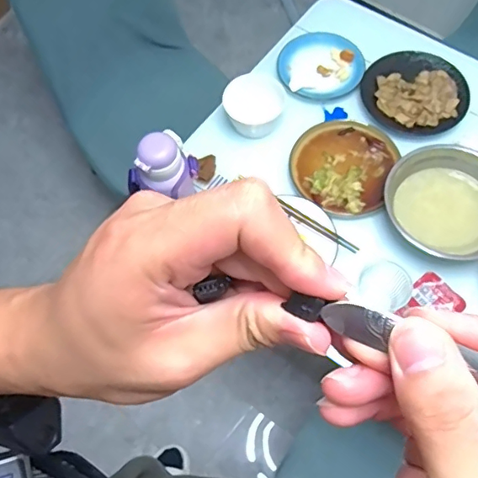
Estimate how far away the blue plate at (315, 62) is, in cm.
105.3
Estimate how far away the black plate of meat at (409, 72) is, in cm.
101.3
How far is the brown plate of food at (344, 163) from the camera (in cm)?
95.7
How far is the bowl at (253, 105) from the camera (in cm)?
97.3
